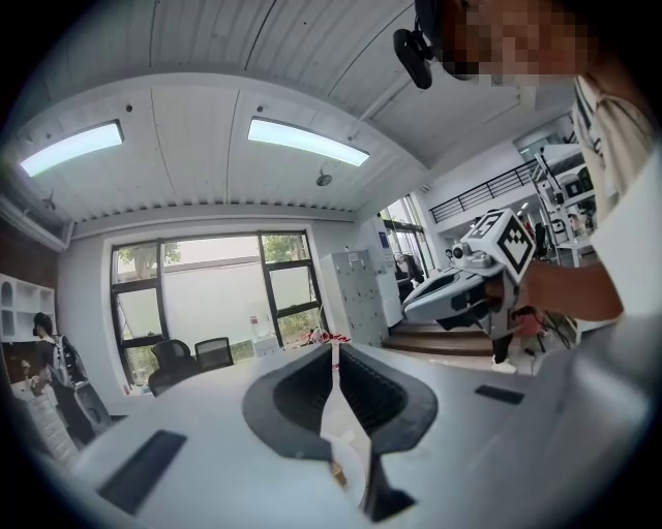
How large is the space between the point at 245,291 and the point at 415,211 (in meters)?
7.429

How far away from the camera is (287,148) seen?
4.957 ft

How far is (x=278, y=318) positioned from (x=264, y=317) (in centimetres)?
64.1

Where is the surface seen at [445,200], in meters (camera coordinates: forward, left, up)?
(6.368, -5.484, 3.195)

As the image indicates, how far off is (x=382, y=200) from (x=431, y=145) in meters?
1.407

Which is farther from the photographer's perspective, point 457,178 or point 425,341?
point 457,178

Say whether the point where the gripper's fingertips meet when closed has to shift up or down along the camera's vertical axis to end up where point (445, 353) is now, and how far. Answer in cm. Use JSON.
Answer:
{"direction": "down", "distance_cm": 119.2}

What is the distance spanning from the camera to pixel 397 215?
18.233 ft

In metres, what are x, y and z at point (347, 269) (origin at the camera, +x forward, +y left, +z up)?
(2.669, -0.235, -0.057)

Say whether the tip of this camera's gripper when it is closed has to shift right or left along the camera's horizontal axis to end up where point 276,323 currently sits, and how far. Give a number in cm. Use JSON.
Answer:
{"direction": "left", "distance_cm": 97.4}

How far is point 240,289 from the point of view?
2.399 m

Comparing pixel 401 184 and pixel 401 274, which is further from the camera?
pixel 401 274

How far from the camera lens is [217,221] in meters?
2.095

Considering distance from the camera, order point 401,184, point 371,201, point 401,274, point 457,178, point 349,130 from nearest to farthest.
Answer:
point 349,130 → point 401,184 → point 371,201 → point 401,274 → point 457,178

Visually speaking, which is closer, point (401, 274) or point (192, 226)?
point (192, 226)

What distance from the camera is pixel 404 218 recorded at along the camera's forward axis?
5.859 meters

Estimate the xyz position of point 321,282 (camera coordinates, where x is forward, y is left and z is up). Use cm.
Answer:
(298.1, 23.5, -32.4)

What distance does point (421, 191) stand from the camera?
7153mm

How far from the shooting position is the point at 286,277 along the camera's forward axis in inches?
111.92

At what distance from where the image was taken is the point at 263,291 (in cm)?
260.2

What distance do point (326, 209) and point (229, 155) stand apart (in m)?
2.146

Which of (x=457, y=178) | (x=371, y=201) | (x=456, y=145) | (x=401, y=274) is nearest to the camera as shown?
(x=456, y=145)

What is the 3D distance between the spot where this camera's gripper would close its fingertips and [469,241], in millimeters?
227

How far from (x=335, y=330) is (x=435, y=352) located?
1.693 m

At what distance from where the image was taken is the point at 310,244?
3.126 meters

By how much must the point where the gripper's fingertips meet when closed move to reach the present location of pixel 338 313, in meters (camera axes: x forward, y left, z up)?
(2.476, -0.083, -0.762)

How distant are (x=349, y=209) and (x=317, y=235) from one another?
107.0 cm
